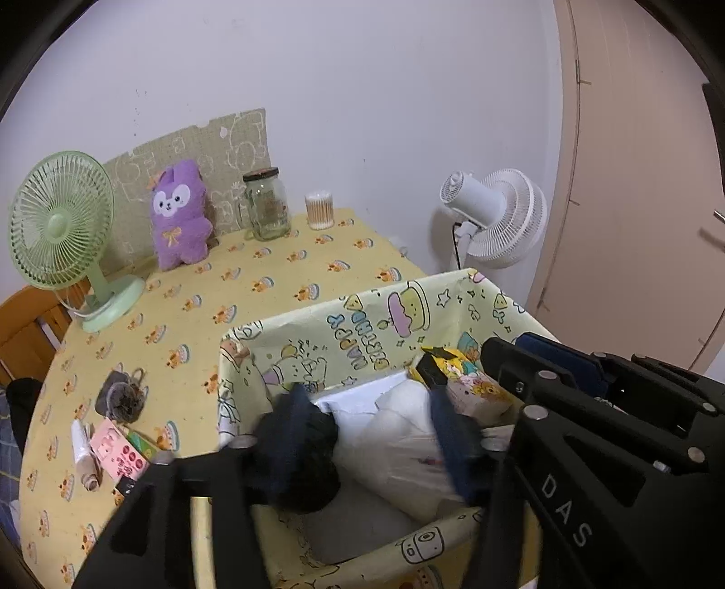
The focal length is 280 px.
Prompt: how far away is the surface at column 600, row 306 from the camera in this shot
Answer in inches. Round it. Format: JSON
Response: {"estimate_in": 31}

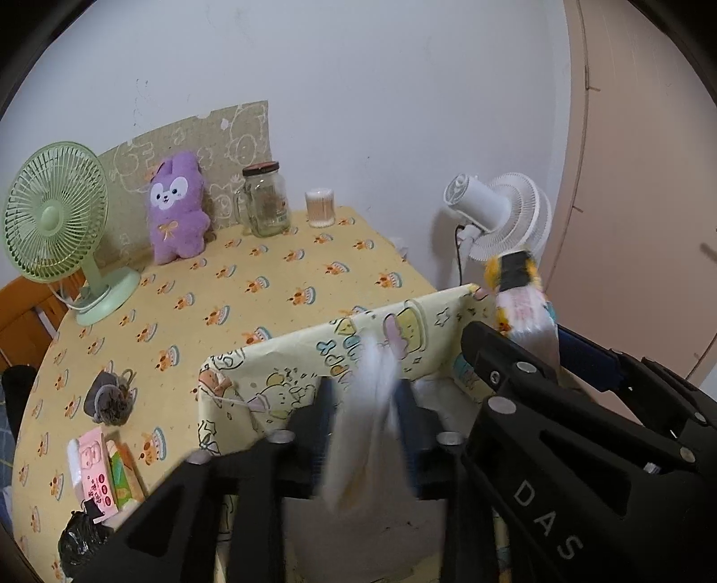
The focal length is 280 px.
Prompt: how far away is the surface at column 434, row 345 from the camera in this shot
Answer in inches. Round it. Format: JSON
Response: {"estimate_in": 8}

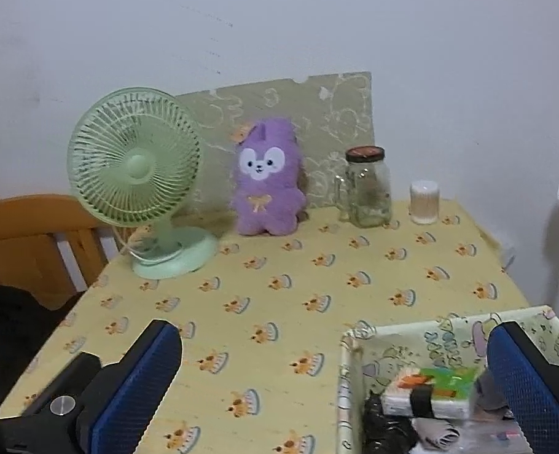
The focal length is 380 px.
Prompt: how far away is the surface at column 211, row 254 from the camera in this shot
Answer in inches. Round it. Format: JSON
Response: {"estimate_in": 27}

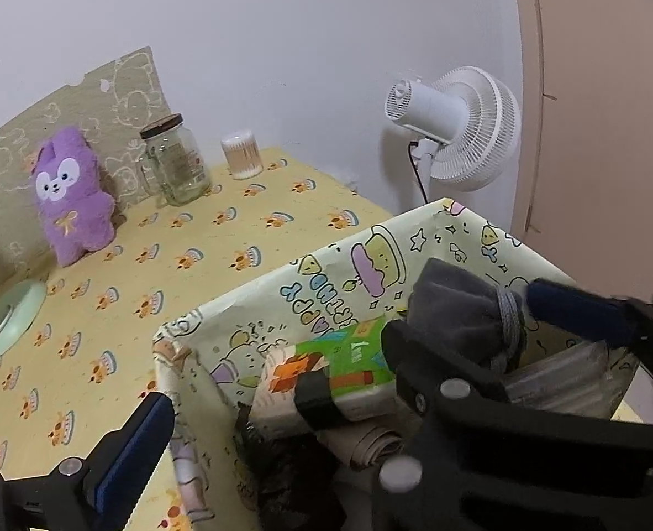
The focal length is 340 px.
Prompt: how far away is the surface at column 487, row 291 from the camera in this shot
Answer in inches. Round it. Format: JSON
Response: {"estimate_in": 5}

